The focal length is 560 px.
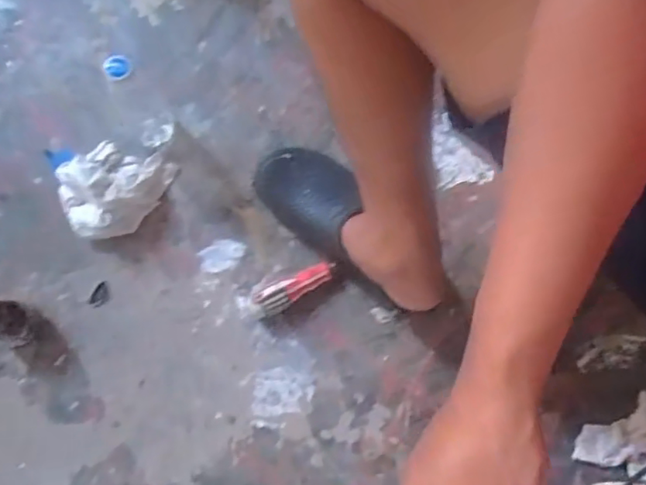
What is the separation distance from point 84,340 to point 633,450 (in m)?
0.696

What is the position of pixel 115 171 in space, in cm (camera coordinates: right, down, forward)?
(-26.7, -9.1, 71.7)

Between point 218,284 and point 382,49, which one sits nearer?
point 382,49

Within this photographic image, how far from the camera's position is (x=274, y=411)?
2.280 ft

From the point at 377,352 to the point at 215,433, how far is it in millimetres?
224

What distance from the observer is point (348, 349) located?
716 millimetres

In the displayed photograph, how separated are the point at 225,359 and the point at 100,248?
22.3 cm

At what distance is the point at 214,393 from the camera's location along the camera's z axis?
0.694 metres

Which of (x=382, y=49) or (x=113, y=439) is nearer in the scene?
(x=382, y=49)

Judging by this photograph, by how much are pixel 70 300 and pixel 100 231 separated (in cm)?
9.9

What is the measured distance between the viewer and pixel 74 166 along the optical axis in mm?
693

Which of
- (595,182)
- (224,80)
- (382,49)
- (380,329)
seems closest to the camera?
(595,182)

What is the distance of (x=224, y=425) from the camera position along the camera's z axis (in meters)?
0.687

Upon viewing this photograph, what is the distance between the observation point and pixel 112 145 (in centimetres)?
74.0

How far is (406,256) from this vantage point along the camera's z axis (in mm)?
586

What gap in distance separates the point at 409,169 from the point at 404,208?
4.1cm

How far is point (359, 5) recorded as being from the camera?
389 mm

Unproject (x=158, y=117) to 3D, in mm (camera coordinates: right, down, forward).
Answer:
(-225, -171, 761)

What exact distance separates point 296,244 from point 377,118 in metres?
0.311

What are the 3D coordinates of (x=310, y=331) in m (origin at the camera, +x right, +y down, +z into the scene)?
(-0.016, 0.114, 0.717)

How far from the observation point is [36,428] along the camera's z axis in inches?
26.73

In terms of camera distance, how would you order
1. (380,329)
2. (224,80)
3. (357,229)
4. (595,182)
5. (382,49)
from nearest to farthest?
(595,182) → (382,49) → (357,229) → (380,329) → (224,80)

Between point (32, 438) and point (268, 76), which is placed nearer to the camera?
point (32, 438)
